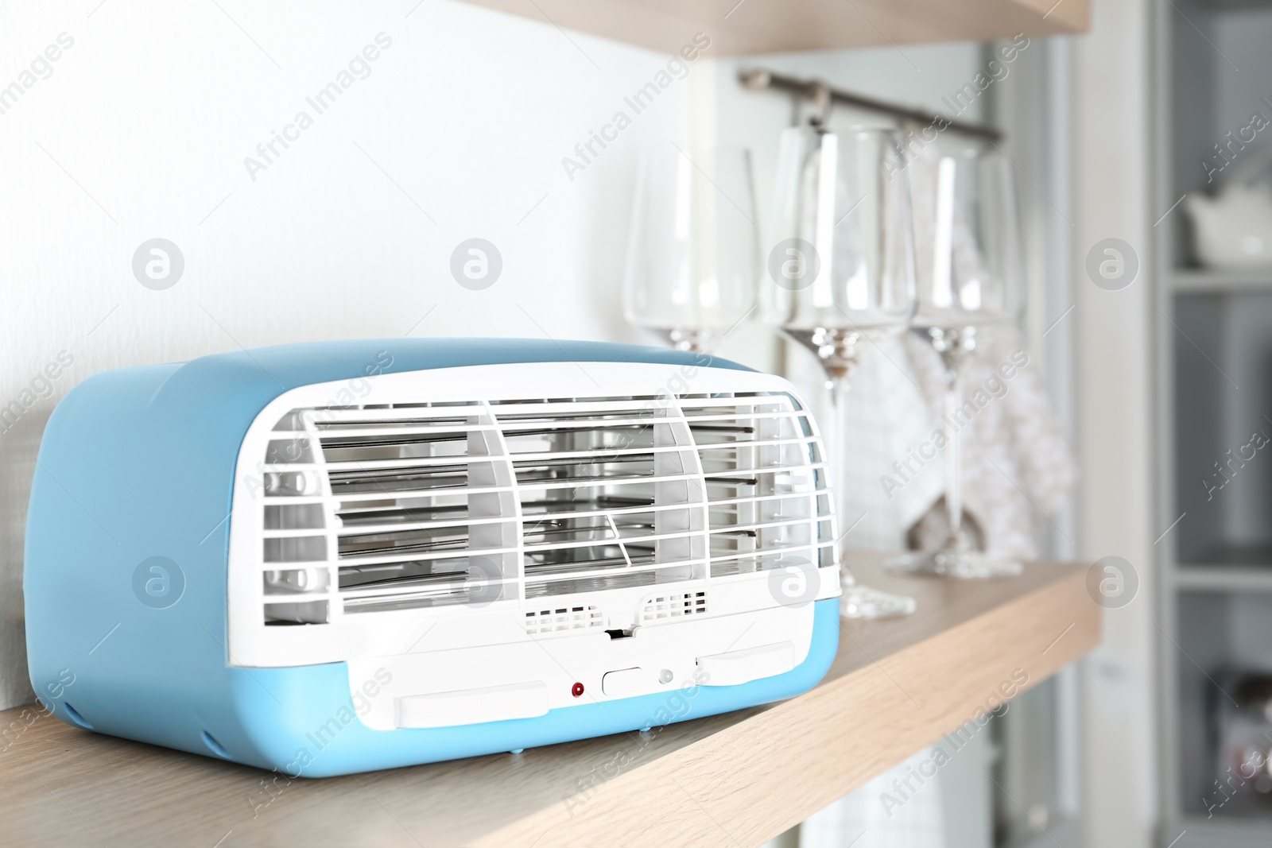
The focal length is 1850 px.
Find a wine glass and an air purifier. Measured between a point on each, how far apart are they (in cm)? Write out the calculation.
Wine glass: at (843, 277), depth ≈ 83.7 cm
Air purifier: at (425, 548), depth ≈ 64.4 cm
Gap in the image plane ≈ 20.0 cm
Depth gap = 83.7 - 64.4 = 19.3 cm
Straight-line distance = sqrt(gap in the image plane^2 + depth gap^2) = sqrt(20.0^2 + 19.3^2) = 27.8 cm
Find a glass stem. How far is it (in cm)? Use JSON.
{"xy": [839, 457], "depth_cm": 87.2}
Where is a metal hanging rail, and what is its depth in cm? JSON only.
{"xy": [855, 101], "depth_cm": 114.6}
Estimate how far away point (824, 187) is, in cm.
83.9
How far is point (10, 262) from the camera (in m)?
0.687
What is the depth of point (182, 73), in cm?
74.3
